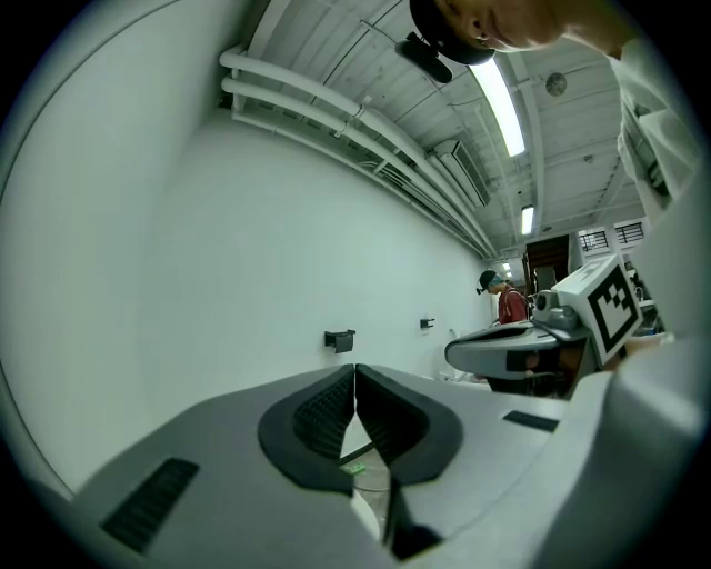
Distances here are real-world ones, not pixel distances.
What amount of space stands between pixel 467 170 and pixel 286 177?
177.1 cm

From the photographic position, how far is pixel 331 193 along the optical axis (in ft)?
3.984

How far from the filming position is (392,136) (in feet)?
3.310

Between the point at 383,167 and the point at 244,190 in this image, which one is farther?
the point at 383,167

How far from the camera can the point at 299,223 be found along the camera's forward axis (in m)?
1.021

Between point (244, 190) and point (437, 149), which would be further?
point (437, 149)

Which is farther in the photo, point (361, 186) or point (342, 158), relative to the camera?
point (361, 186)

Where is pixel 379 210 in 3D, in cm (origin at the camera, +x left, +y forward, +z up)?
(-25.0, 154.5, 70.4)

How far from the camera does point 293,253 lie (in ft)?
3.194

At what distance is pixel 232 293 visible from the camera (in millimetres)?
739

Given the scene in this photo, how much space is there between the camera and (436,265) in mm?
2113

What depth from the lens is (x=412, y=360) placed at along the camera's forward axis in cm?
152.5

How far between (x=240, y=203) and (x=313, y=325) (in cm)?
84.3

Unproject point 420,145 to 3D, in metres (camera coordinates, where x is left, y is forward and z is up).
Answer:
(-0.696, 1.382, 1.437)

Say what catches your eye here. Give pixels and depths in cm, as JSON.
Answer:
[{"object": "distant person", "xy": [506, 300], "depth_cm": 118.3}]

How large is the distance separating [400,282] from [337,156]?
126.4cm

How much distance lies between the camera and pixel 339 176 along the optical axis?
1.293 meters

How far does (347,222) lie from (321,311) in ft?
2.335
